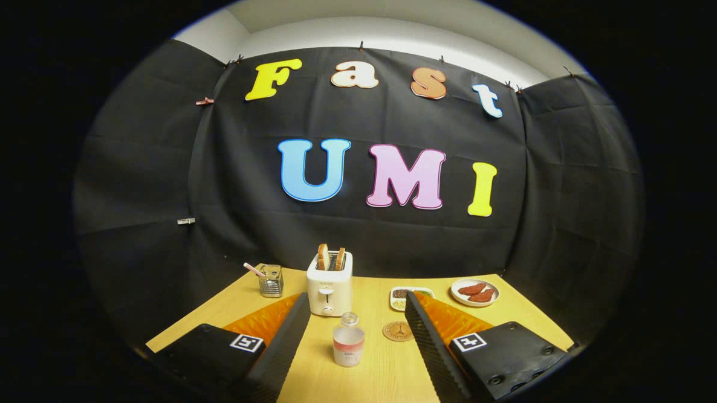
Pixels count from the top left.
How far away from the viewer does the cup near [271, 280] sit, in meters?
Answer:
~0.547 meters
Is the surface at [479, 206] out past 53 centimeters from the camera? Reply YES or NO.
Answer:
YES
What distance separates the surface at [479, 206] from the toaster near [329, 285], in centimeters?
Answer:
~84.5 centimeters
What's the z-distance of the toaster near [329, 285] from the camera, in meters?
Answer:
~0.456 meters
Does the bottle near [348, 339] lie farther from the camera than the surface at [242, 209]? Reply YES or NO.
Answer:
NO
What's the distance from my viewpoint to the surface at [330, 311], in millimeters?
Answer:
~457 millimeters
